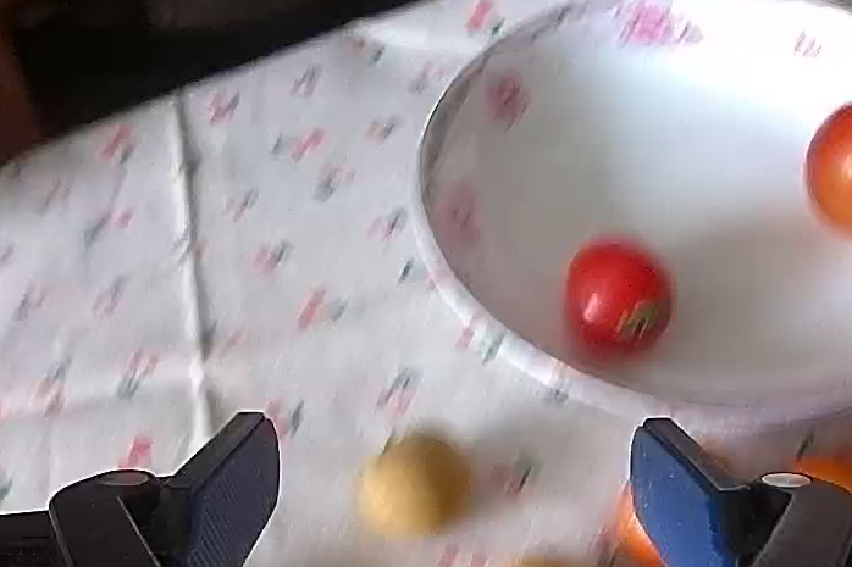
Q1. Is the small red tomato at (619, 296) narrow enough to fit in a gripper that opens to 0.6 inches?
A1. no

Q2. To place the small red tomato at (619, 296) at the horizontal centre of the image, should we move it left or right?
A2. left

